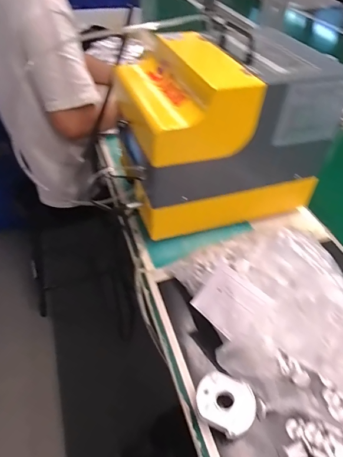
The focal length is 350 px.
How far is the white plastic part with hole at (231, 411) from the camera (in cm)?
43.6
